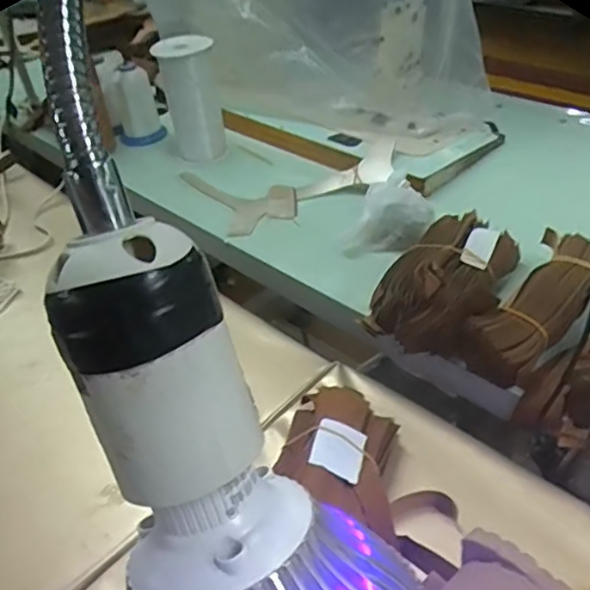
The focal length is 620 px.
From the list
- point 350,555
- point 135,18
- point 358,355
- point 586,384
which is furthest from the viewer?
point 358,355

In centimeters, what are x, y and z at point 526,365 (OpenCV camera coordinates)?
(17.7, 5.4, 47.7)

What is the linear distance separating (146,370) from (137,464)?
2.4cm

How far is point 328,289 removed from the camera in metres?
0.80

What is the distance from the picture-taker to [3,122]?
32.02 inches

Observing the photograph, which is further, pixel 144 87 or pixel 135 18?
pixel 135 18

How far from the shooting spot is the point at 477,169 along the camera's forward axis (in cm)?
78.0

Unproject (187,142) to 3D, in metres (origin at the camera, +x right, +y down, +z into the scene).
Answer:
(-0.140, -0.199, 0.812)

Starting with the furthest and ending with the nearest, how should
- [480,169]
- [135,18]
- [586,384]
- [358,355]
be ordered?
[358,355] → [135,18] → [480,169] → [586,384]

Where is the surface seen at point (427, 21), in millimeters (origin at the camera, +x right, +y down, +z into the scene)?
(169, -350, 796)

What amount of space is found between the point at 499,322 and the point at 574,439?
0.337 feet

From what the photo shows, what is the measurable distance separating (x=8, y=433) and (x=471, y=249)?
492 millimetres

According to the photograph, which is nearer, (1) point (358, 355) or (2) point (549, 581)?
(2) point (549, 581)

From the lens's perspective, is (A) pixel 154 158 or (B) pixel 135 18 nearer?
(A) pixel 154 158

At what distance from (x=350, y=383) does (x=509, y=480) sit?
0.15 m

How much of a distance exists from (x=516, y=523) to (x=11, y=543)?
49.1cm

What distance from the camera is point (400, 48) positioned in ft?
2.58

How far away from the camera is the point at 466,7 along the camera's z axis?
81.8 centimetres

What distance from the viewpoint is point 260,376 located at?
64.9cm

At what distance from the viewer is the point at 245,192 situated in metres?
0.84

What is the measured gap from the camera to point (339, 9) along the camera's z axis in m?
0.85

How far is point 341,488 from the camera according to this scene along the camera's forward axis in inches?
16.71

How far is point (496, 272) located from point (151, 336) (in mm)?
513
